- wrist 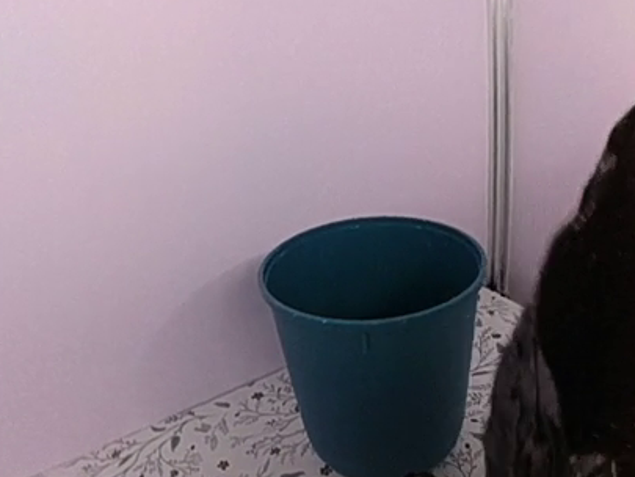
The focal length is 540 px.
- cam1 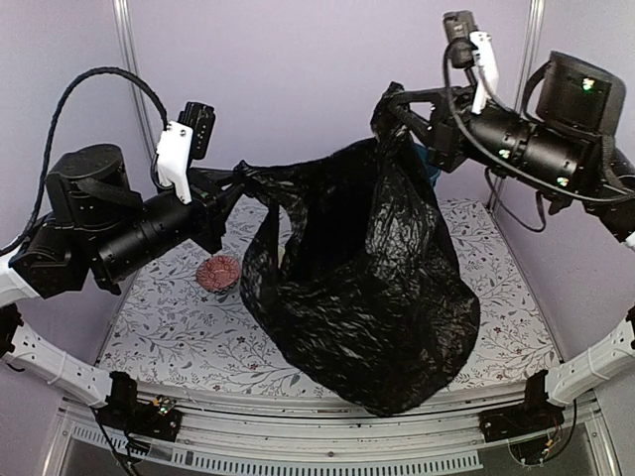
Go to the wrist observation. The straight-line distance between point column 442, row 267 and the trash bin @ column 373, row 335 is 20.3cm.
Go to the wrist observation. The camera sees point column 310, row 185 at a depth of 78.1cm.
